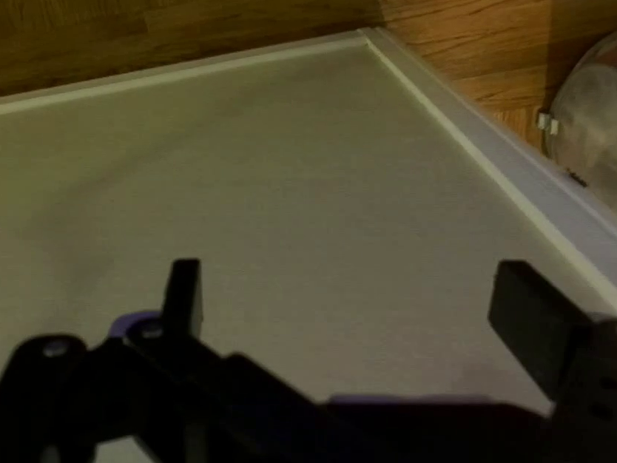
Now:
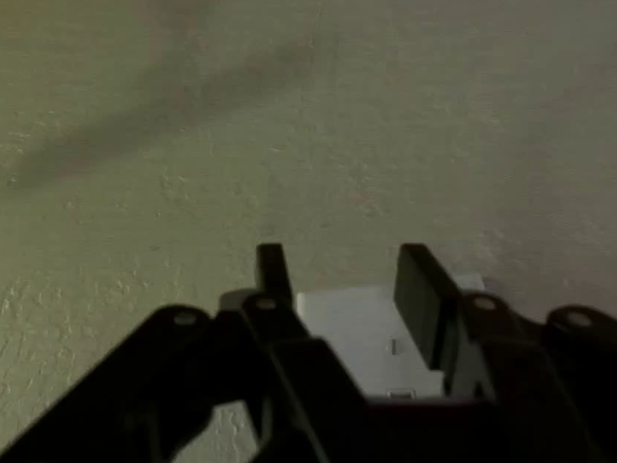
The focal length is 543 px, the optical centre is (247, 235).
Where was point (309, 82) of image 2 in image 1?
hidden
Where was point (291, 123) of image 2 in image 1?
hidden
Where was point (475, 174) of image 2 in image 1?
out of view
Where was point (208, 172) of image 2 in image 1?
hidden
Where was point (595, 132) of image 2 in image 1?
hidden
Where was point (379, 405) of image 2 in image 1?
on the gripper
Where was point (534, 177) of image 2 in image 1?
out of view
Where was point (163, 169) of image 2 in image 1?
hidden
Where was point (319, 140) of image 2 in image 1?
hidden
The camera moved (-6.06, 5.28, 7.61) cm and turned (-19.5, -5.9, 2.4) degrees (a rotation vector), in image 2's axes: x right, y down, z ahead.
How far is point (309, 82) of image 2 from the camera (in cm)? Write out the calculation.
In image 1: hidden, so can't triangulate
Estimated depth ≈ 36.4 cm
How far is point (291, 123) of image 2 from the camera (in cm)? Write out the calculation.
In image 1: hidden, so can't triangulate
Estimated depth ≈ 34.0 cm
